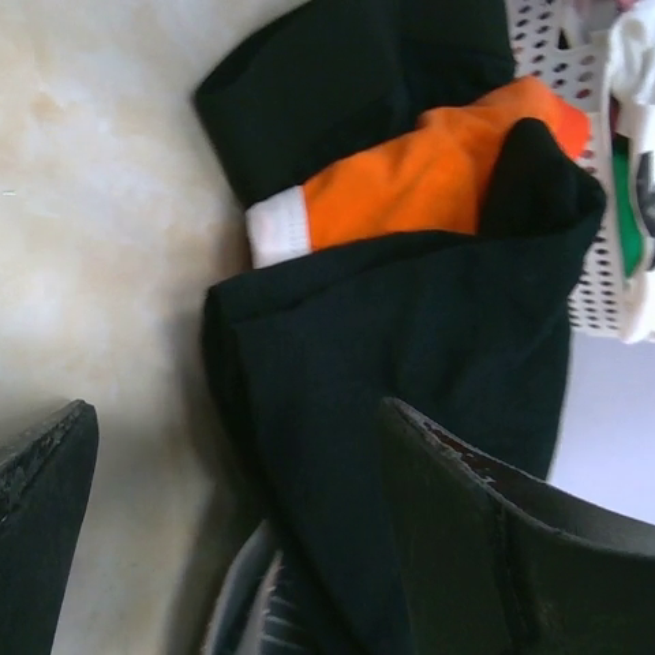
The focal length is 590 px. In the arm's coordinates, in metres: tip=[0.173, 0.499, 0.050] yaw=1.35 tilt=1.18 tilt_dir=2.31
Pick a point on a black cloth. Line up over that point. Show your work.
Black cloth: at (418, 317)
Spot straight below the gripper: (137, 401)
Gap right in the image ≈ 0.070 m
Gap up in the image ≈ 0.025 m
Image right, in the arm's axes = (cos(yaw), sin(yaw)) = (cos(1.35), sin(1.35)) = (0.219, 0.976)
Image up, in the arm's axes = (-sin(yaw), cos(yaw)) = (-0.976, 0.219)
Move = gap right × image right + gap up × image up = 0.070 × (0.219, 0.976) + 0.025 × (-0.976, 0.219) = (-0.009, 0.074) m
New position = tip + move = (0.173, 0.499) + (-0.009, 0.074) = (0.164, 0.573) m
Distance to move = √((-0.009)² + 0.074²) = 0.075 m
Lined up already (within 0.02 m)? 0.075 ≥ 0.02, so no
